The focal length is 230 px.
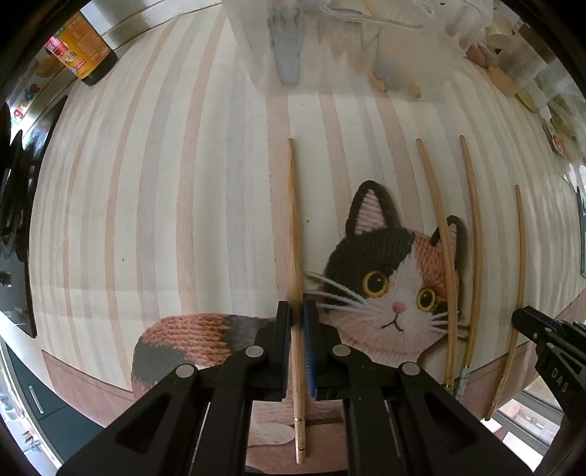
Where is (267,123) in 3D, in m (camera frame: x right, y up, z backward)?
(-0.022, 0.085, -0.134)

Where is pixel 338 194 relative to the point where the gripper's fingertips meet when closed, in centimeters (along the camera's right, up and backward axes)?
(2.3, 6.8, 0.0)

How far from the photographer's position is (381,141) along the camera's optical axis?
0.439 feet

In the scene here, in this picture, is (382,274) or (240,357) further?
(382,274)

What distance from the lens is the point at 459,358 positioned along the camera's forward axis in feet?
0.38

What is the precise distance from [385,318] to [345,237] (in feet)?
0.18

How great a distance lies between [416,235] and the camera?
0.13 m

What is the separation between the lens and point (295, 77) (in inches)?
5.37

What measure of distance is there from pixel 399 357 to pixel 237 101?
0.20 metres

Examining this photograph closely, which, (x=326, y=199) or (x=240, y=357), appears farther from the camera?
(x=326, y=199)

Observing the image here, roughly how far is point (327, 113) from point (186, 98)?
114 millimetres

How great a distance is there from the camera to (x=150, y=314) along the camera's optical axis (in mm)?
124

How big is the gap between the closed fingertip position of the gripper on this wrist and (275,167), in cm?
8.7

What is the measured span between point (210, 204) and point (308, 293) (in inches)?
3.16

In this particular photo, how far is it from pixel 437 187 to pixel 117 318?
0.26 metres

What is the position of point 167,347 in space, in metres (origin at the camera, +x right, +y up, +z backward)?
(-0.086, -0.063, -0.116)

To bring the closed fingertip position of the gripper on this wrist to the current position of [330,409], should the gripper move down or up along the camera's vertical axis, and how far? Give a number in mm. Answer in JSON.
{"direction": "down", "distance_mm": 66}

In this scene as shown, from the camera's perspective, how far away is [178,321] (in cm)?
12.3

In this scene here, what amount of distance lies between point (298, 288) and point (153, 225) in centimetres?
10.5

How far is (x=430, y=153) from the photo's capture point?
134mm

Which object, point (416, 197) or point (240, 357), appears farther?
point (416, 197)

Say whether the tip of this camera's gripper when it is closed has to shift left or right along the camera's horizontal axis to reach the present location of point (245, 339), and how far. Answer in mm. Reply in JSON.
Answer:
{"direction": "left", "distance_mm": 31}

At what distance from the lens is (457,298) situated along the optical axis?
0.12 metres

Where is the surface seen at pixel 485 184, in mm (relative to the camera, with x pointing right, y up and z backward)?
(150, 53, -130)

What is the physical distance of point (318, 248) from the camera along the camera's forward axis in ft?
0.42
